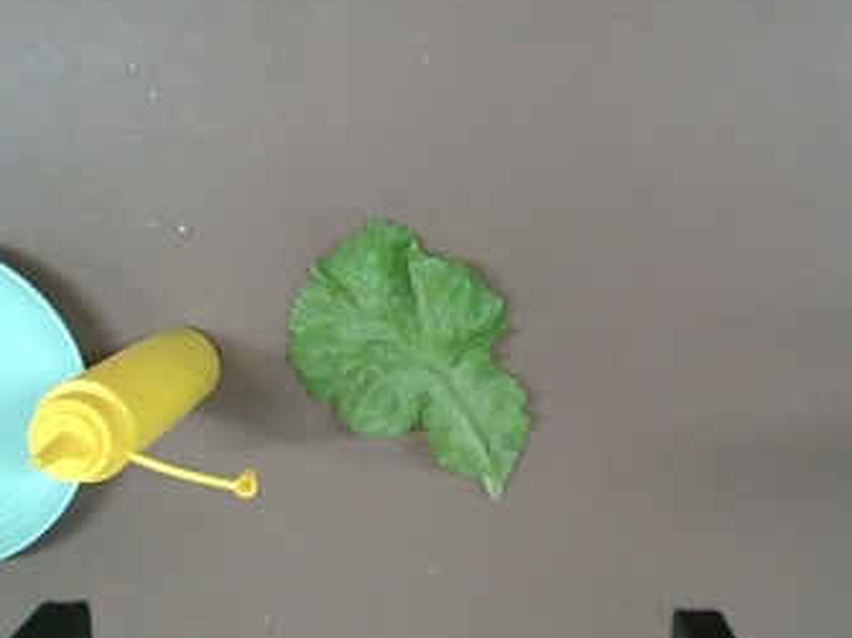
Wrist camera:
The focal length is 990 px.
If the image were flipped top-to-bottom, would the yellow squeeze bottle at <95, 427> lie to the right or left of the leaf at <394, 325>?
left
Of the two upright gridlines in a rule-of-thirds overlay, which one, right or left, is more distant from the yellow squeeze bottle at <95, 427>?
right
